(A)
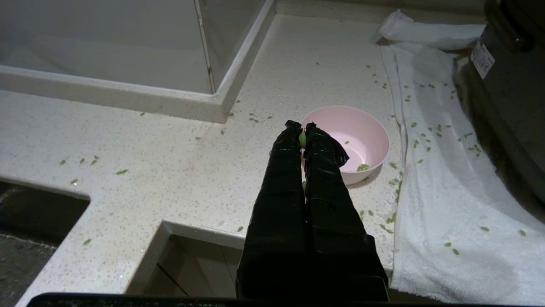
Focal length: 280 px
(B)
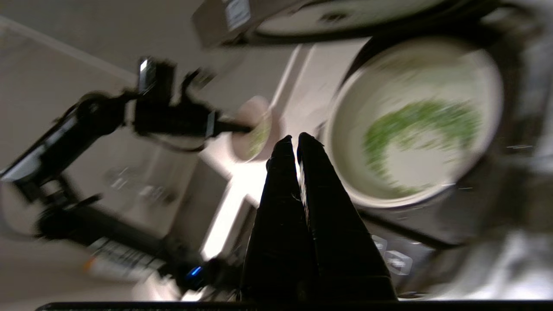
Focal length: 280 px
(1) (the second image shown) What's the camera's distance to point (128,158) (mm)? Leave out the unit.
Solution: 1124
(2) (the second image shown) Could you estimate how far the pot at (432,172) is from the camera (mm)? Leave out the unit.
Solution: 402
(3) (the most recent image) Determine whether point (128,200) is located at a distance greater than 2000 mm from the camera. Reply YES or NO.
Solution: NO
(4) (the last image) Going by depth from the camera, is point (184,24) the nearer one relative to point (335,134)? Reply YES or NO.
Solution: NO
